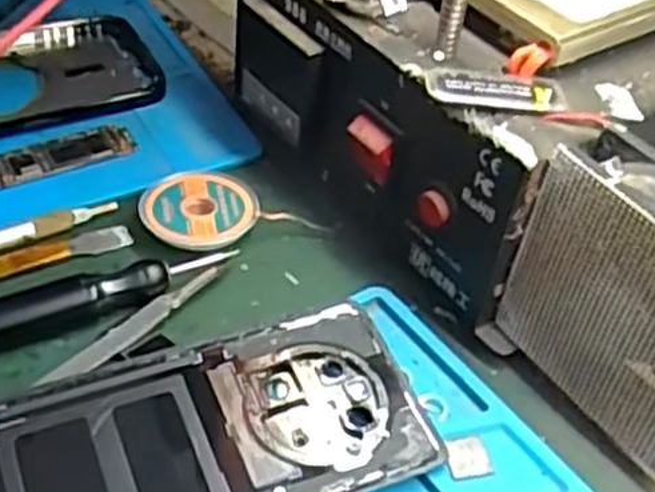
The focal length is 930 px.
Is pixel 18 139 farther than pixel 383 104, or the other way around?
pixel 18 139

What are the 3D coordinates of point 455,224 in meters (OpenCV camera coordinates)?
(0.044, -0.007, 0.318)

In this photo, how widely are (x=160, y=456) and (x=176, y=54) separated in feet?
0.791

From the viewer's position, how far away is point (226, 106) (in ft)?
1.398

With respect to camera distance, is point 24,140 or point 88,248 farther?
point 24,140

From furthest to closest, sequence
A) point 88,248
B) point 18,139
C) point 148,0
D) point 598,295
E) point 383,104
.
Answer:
point 148,0
point 18,139
point 88,248
point 383,104
point 598,295

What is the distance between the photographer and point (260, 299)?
35.0cm

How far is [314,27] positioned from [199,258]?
0.097 meters

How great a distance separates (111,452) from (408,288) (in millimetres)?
129

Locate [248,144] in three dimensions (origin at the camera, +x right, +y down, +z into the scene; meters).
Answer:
(-0.035, -0.045, 0.409)

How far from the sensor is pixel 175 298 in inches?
13.27

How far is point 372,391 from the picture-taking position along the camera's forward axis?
1.013 ft

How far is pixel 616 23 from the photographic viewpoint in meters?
0.309

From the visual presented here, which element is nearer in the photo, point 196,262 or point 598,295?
point 598,295

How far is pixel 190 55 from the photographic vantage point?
0.467 metres

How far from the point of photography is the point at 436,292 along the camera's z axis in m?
0.345

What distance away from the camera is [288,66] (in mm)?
355

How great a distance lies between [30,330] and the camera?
31.9 cm

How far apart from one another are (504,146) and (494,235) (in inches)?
1.39

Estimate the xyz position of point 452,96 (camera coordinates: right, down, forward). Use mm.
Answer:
(39, -47, 292)

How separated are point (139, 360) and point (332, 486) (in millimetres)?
78

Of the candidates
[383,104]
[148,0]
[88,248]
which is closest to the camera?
[383,104]

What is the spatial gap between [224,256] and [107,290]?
4.7cm
